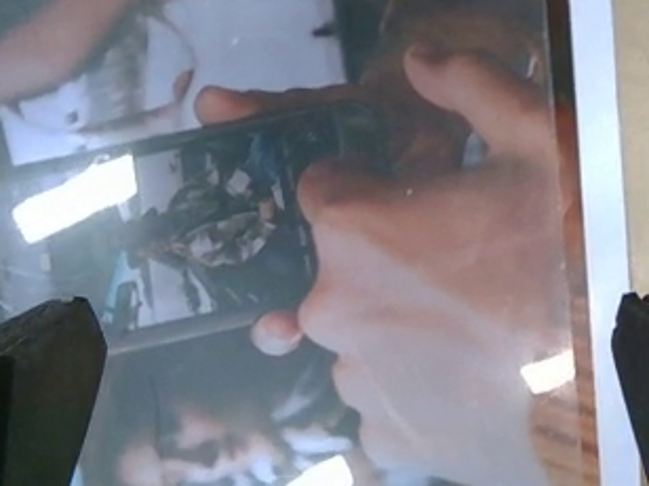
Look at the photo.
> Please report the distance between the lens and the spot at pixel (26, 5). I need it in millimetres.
302 mm
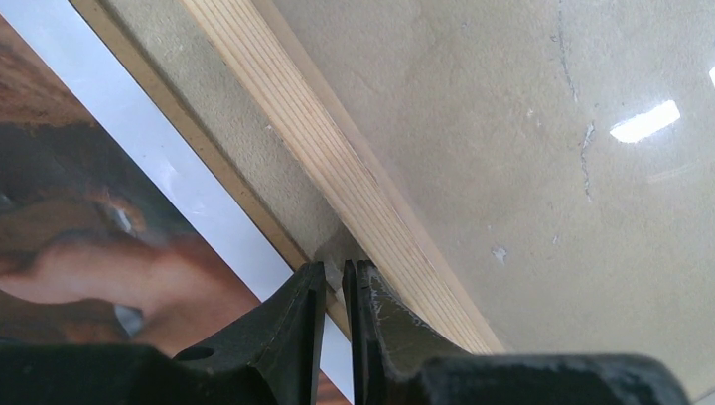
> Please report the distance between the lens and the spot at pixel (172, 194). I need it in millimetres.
136 mm
